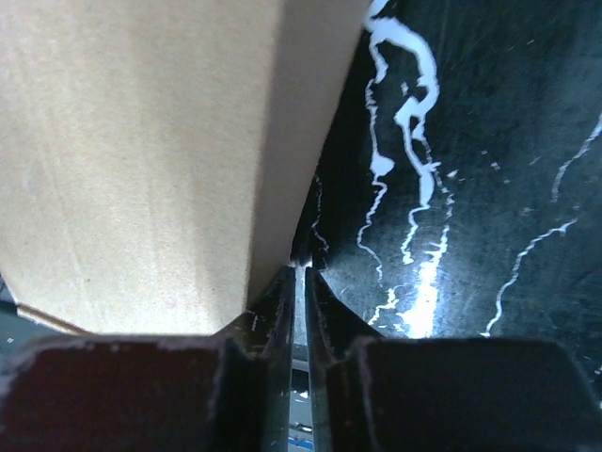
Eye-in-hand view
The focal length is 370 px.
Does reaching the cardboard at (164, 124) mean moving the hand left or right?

Easy: left.

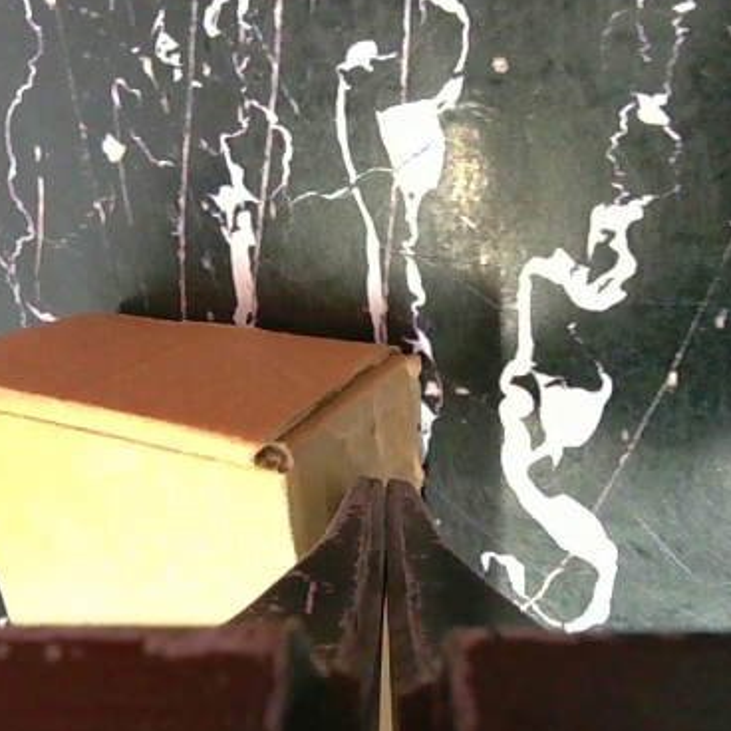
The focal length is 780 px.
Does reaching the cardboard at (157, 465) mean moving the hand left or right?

Easy: left.

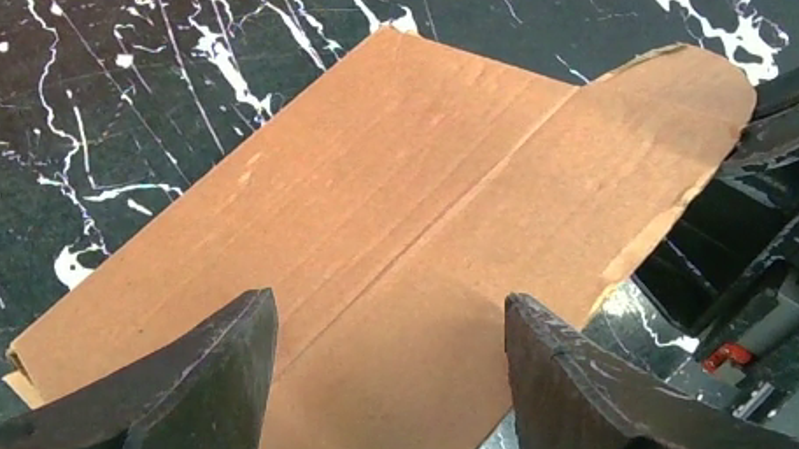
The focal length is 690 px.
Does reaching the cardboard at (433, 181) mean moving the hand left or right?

Easy: right.

